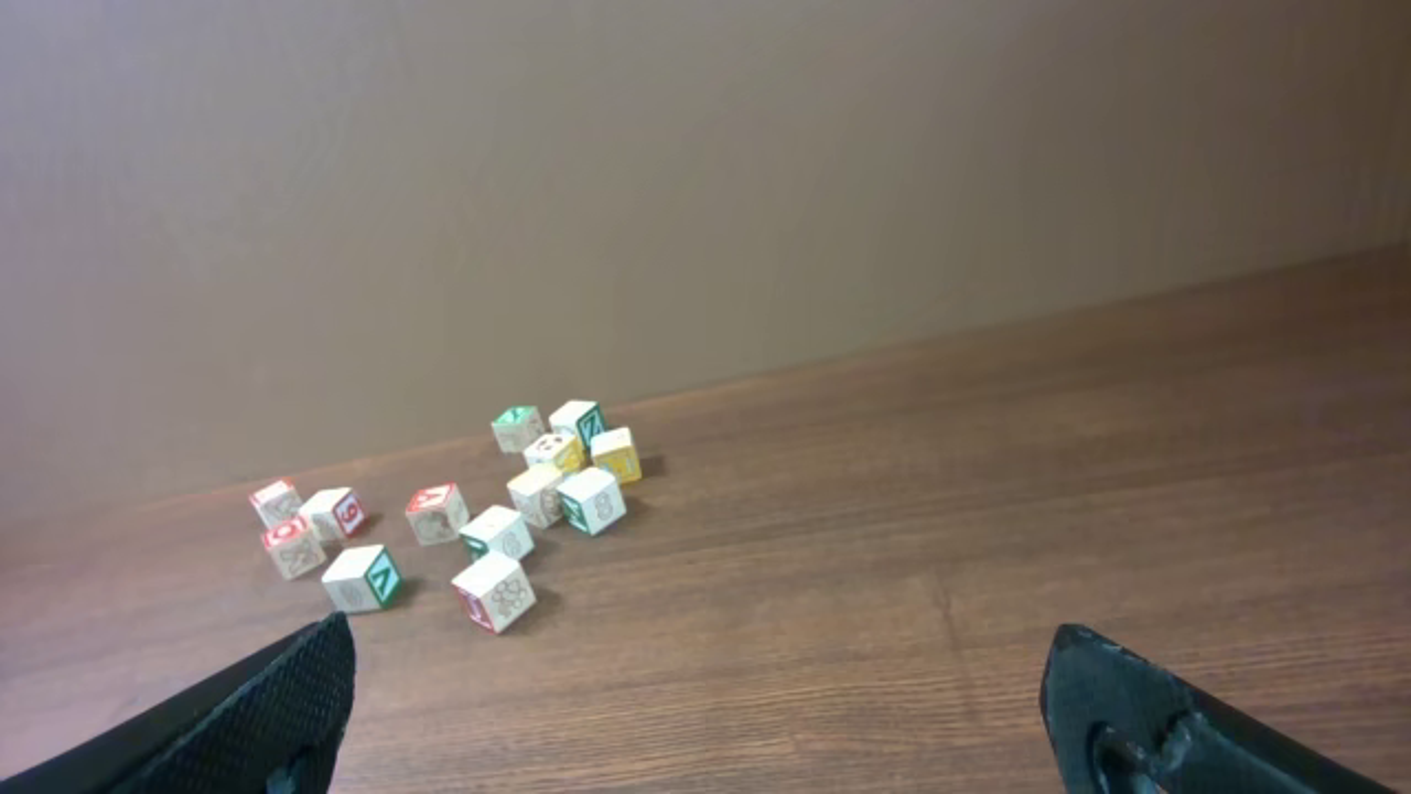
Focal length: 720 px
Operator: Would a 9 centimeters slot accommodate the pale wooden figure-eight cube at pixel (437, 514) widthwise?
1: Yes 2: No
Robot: 1
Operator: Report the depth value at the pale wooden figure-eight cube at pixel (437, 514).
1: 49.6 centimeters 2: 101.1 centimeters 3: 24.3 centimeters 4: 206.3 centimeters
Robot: 1
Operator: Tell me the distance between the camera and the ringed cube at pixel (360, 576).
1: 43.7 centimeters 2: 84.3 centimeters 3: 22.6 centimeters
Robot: 1
